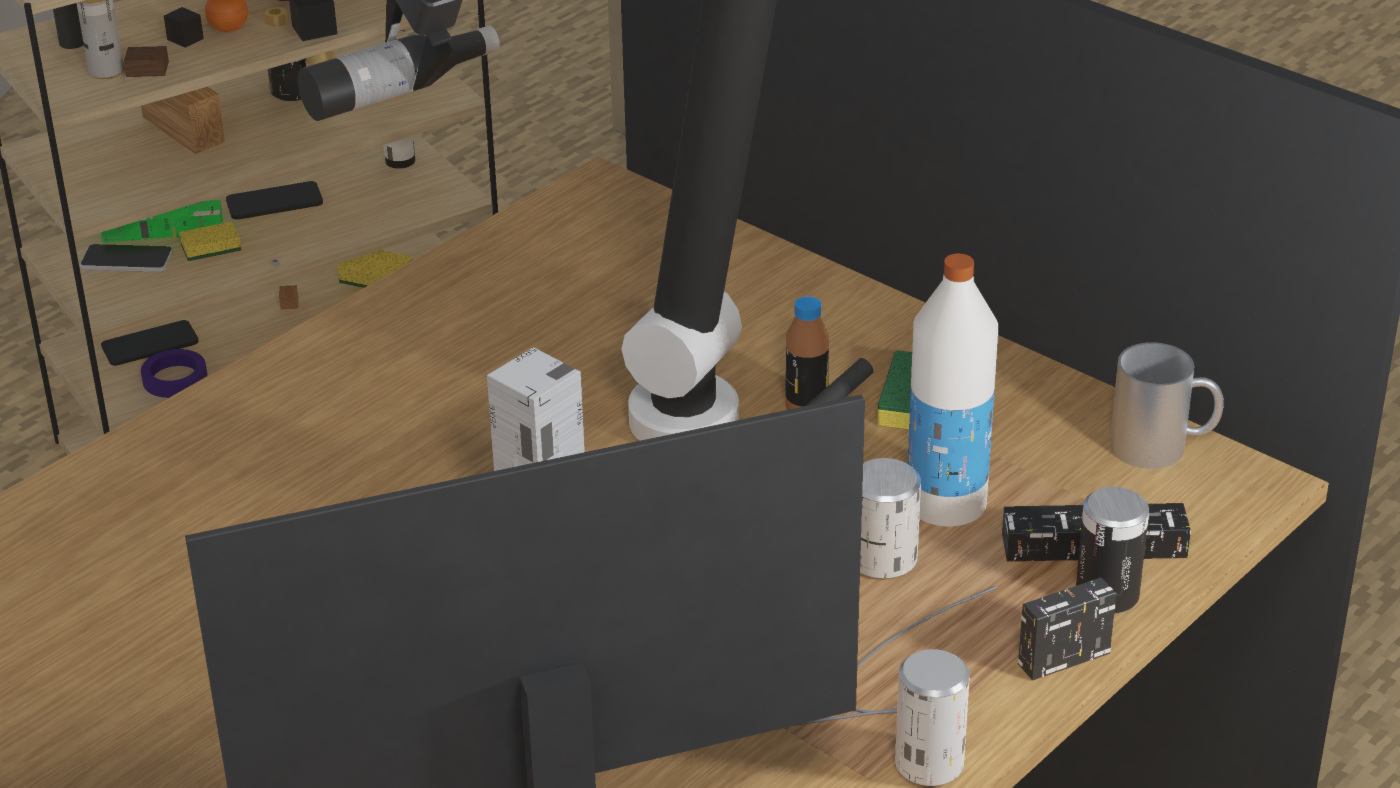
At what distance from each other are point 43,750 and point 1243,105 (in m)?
1.413

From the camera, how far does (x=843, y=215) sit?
323.7 centimetres

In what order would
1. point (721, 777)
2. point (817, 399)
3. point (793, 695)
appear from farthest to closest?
point (817, 399)
point (721, 777)
point (793, 695)

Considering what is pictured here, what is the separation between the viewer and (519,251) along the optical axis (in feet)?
10.550

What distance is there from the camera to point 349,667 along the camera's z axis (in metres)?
2.083

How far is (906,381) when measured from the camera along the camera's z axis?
2.921 meters

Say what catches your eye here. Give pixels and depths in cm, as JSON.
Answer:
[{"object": "mug", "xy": [1156, 405], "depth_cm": 277.9}]

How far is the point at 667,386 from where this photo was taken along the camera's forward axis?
282.0cm

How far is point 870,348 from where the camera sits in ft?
9.937

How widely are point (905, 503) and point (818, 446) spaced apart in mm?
526

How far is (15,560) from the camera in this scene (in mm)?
2726

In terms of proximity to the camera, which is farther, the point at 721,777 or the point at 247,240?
the point at 247,240

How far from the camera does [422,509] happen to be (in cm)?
201.6

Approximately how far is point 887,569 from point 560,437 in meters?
0.369

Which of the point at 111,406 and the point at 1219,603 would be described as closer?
the point at 1219,603

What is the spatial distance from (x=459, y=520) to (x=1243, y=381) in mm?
1202

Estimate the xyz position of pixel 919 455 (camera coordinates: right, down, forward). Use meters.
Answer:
(0.234, 0.066, 2.715)

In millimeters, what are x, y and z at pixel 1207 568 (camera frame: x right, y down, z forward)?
(536, 184, 2687)
